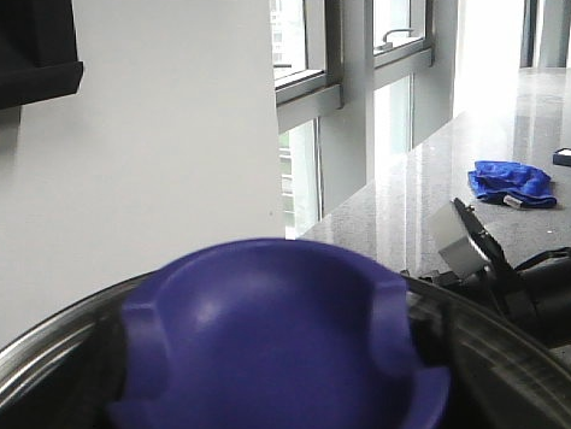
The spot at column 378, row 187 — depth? 109.0 cm
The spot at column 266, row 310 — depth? 11.1 cm
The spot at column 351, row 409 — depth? 9.5 cm
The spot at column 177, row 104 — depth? 61.6 cm
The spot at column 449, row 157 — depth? 123.8 cm
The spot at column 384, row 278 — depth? 10.6 cm
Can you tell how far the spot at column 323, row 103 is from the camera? 161.2 cm
